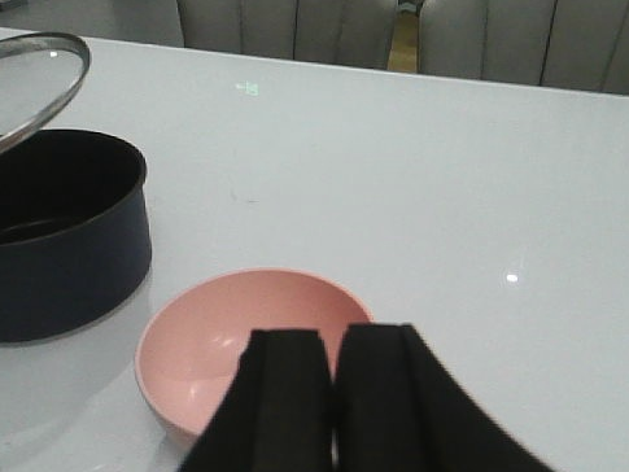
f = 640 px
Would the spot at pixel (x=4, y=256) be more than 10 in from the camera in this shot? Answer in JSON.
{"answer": true}
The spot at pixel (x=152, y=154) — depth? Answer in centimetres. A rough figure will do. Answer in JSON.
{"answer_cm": 68}
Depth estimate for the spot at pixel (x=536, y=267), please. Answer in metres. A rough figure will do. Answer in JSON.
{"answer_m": 0.51}
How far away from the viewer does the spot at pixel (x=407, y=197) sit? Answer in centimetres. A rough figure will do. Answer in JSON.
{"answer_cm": 60}
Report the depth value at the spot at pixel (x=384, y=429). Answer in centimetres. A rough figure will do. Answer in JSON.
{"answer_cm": 9}
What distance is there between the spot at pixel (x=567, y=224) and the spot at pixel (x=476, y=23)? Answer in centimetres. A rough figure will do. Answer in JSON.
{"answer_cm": 75}
